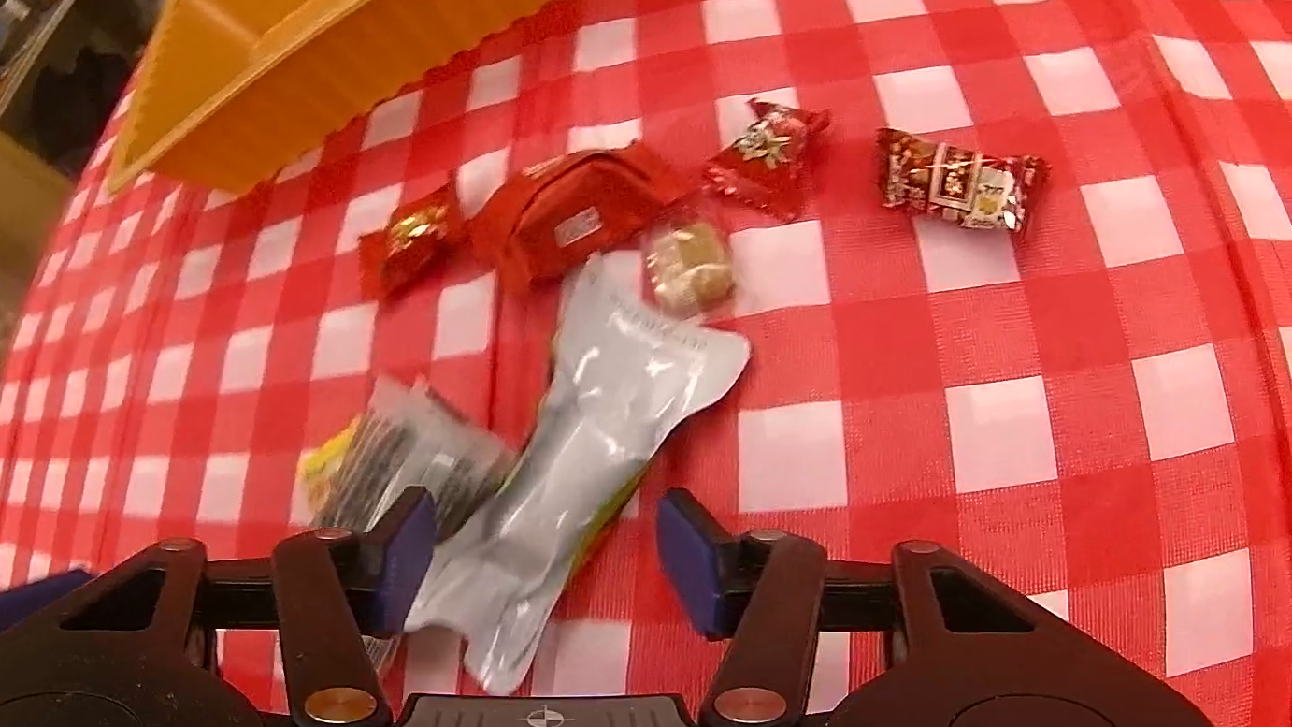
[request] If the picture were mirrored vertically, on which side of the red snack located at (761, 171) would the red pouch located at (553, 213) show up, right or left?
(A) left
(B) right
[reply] A
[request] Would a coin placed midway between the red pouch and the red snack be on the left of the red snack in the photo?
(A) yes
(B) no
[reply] A
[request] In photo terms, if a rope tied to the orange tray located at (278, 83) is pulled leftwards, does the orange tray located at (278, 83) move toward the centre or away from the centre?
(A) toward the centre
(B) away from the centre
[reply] B
